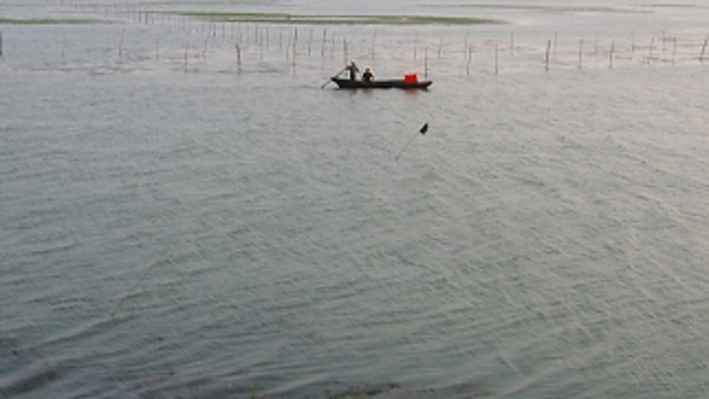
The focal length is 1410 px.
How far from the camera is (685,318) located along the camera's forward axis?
14.7 m

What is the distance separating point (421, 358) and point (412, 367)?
341 mm

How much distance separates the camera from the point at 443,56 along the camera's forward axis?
57.8 m

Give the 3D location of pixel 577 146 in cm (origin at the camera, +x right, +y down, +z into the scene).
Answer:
(454, -107, 2886)

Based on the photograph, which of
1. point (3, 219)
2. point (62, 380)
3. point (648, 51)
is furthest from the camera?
point (648, 51)

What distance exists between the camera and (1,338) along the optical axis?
508 inches

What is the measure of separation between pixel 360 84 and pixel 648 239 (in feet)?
69.5

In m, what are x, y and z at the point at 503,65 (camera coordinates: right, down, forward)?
(5.57, -5.03, 53.26)

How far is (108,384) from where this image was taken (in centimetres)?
1169

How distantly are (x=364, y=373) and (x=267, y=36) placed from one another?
59405 mm

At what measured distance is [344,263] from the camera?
56.0 ft

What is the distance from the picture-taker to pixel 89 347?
1283 cm

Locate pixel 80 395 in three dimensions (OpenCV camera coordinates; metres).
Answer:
(-2.23, 1.59, 11.32)

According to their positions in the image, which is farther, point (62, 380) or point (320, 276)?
point (320, 276)

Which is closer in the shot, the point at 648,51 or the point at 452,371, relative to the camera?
the point at 452,371

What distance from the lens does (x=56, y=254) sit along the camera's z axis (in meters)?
16.9

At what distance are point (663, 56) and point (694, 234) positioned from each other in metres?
43.0

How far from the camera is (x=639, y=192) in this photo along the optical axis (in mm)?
23199

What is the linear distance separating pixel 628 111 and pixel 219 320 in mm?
24316

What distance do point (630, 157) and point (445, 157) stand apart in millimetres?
3594

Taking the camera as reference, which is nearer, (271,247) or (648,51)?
(271,247)

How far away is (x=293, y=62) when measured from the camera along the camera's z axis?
5215cm

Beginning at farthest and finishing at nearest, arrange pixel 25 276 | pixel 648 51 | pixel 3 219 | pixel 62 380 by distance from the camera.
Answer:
pixel 648 51
pixel 3 219
pixel 25 276
pixel 62 380
